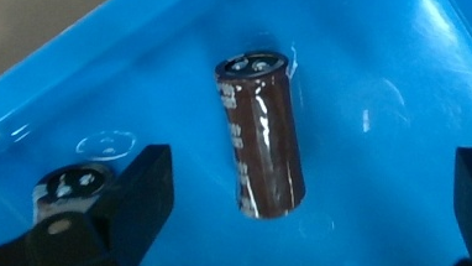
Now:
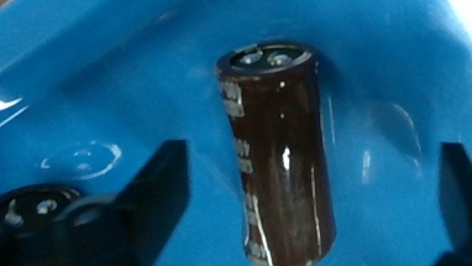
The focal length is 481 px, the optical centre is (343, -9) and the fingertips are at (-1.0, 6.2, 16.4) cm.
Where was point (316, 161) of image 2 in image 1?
[289, 138]
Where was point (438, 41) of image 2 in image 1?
[379, 47]
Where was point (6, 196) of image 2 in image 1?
[54, 173]
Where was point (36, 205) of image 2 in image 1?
[79, 178]
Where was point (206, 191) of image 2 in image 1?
[208, 163]
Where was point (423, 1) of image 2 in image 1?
[367, 18]
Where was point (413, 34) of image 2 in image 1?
[360, 42]
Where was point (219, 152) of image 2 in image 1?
[217, 134]
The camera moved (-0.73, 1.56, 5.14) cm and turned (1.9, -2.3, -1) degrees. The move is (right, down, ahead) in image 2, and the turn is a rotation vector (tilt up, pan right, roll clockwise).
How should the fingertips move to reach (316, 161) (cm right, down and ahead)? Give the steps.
Match in image 1: (289, 138)
Lens distortion: small
With the camera's turn undone = (289, 138) rotated by (-1.9, 2.3, 1) degrees = (305, 154)
Disparity in x = 305 - 316 = -11 px
Pixels from centre = 305 - 343 = -38 px
Depth = (focal length * move right - pixels from centre * move ahead) / disparity = (481 * (-0.73) - (-38) * 5.14) / (-11) = (-351.13 - (-195.32)) / (-11) = -155.81 / (-11) = 14.2 cm
Right of the camera = (x - centre x) * depth / focal length = (316 - 343) * 14.2 / 481 = -0.8 cm
Down from the camera = (y - centre y) * depth / focal length = (161 - (-9)) * 14.2 / 481 = 5.0 cm
From the fingertips = (right, down, depth) - fingertips = (-0.8, 5.0, 14.2) - (-1.0, 6.2, 16.4) = (0.2, -1.2, -2.2) cm
Is that point where the fingertips would close? maybe
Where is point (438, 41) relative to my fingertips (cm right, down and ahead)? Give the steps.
Match in image 1: (379, 47)
Lens distortion: small
With the camera's turn undone = (379, 47) rotated by (-1.9, 2.3, 1) degrees = (398, 64)
Disparity in x = 398 - 438 = -40 px
Pixels from centre = 398 - 343 = 55 px
Depth = (focal length * move right - pixels from centre * move ahead) / disparity = (481 * (-0.73) - 55 * 5.14) / (-40) = (-351.13 - 282.7) / (-40) = -633.83 / (-40) = 15.8 cm
Right of the camera = (x - centre x) * depth / focal length = (438 - 343) * 15.8 / 481 = 3.1 cm
Down from the camera = (y - centre y) * depth / focal length = (41 - (-9)) * 15.8 / 481 = 1.6 cm
From the fingertips = (right, down, depth) - fingertips = (3.1, 1.6, 15.8) - (-1.0, 6.2, 16.4) = (4.1, -4.6, -0.6) cm
Is that point where the fingertips would close? no
